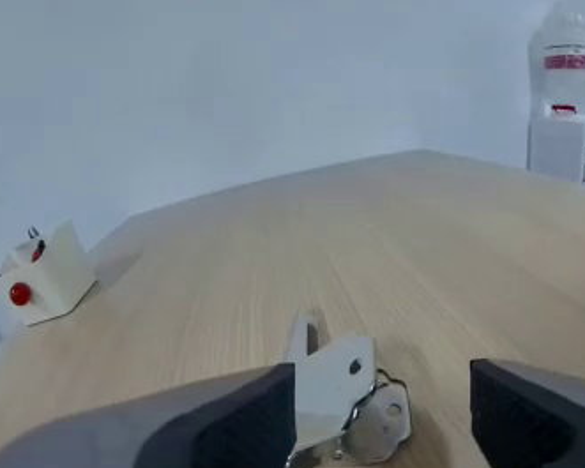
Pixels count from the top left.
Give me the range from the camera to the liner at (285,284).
not visible
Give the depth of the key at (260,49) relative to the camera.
not in frame
